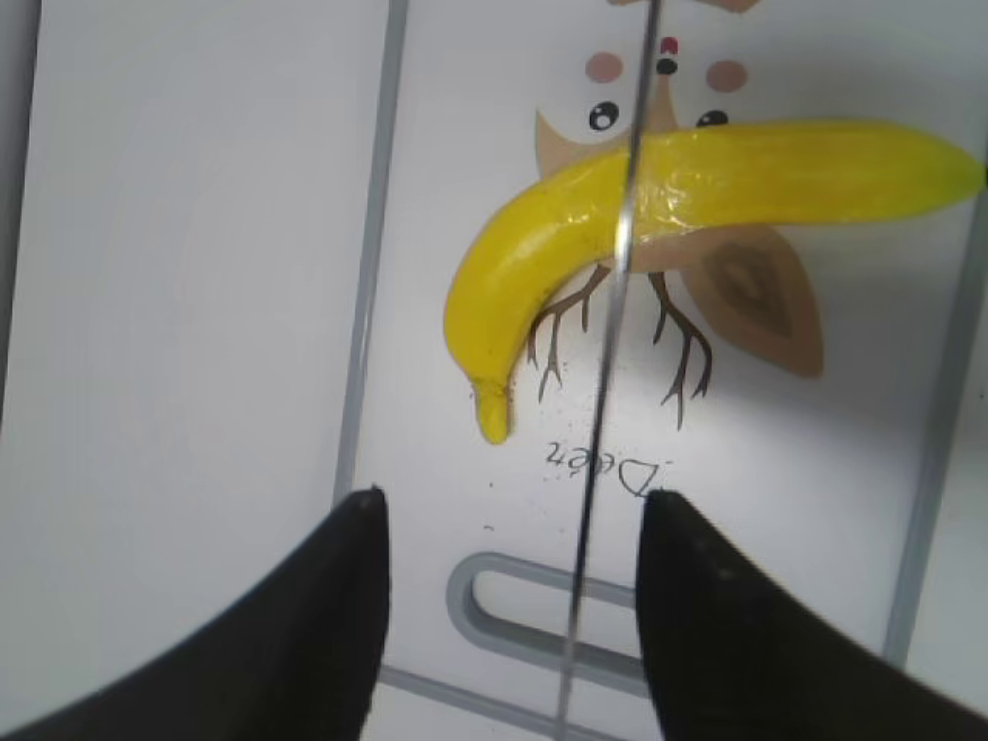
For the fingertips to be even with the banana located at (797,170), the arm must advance 13.6 cm.
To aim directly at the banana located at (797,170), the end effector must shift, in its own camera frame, up.
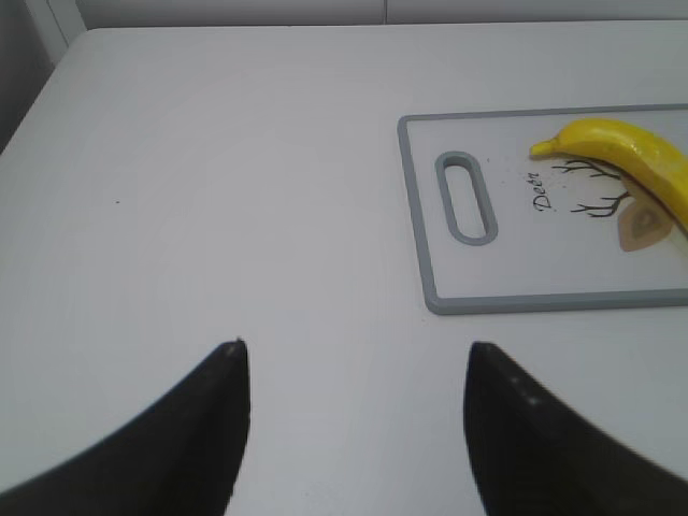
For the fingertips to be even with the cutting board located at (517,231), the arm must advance 30.2 cm.
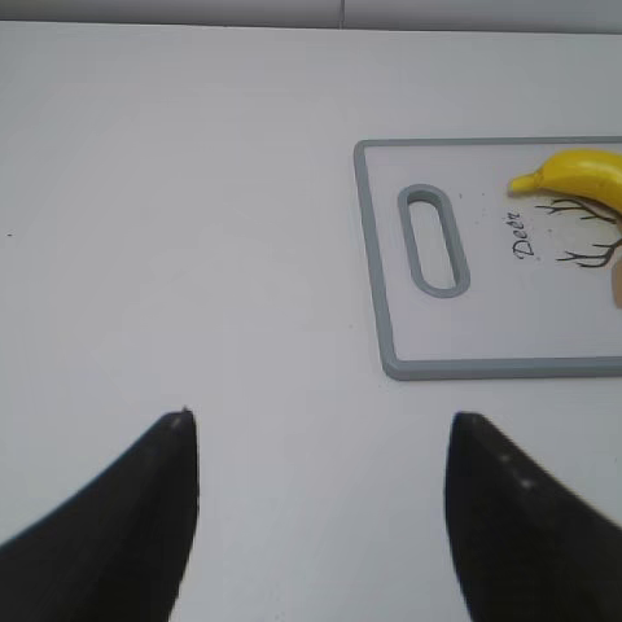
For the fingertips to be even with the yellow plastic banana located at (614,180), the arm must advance 35.8 cm.
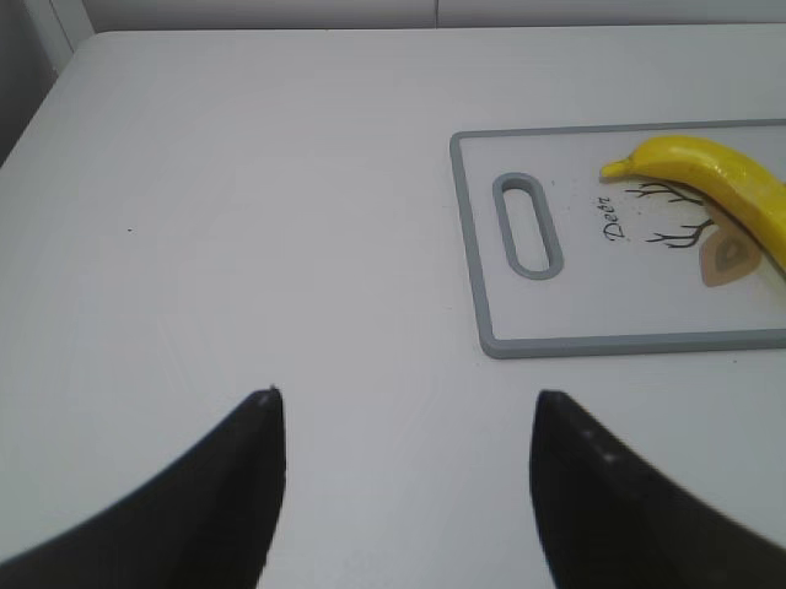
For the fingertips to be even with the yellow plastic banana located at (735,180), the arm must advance 33.6 cm.
